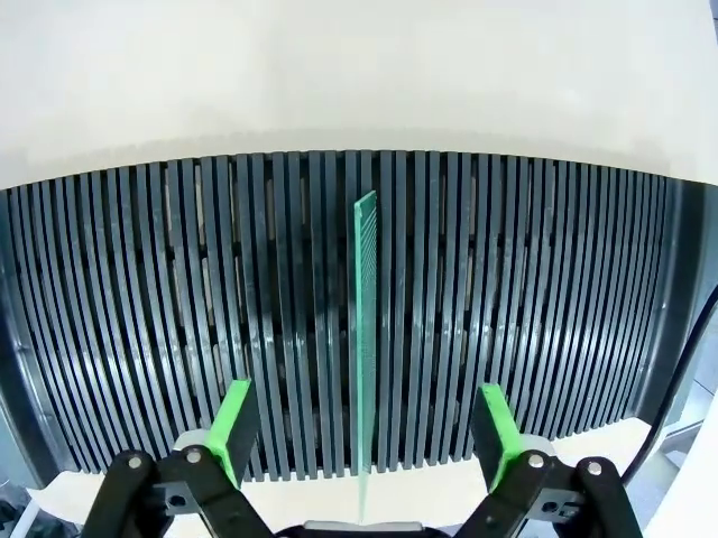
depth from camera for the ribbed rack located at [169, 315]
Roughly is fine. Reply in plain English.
The ribbed rack located at [169, 315] appears at a camera distance of 18 centimetres.
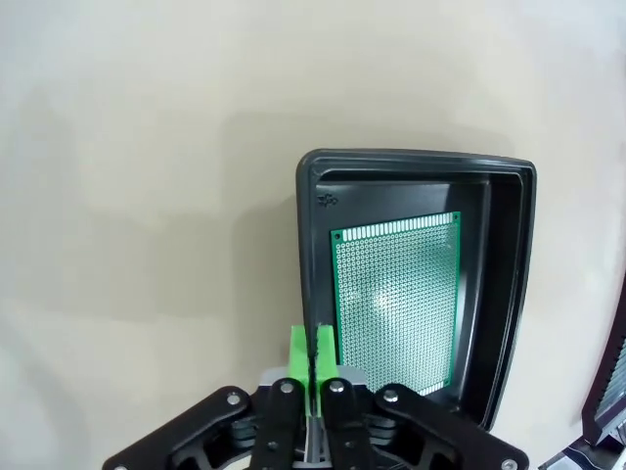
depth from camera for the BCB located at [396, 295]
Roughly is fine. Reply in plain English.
The BCB located at [396, 295] appears at a camera distance of 17 centimetres.
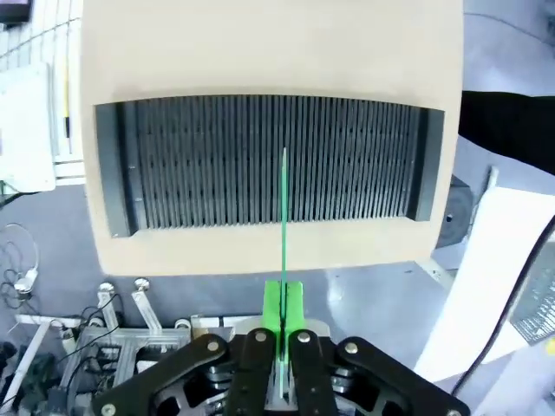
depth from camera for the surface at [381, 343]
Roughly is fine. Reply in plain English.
The surface at [381, 343] appears at a camera distance of 194 centimetres.
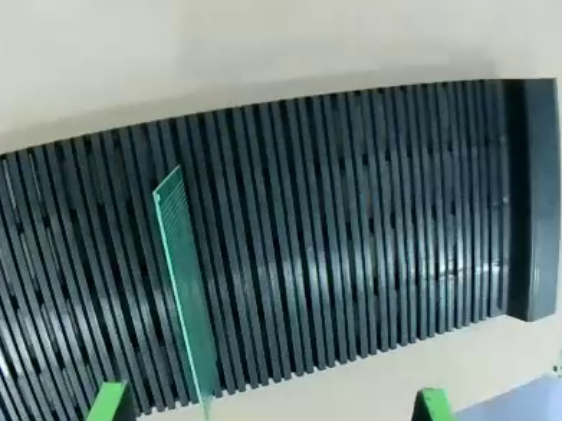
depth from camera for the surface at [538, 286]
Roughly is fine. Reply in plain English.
The surface at [538, 286] appears at a camera distance of 35 centimetres.
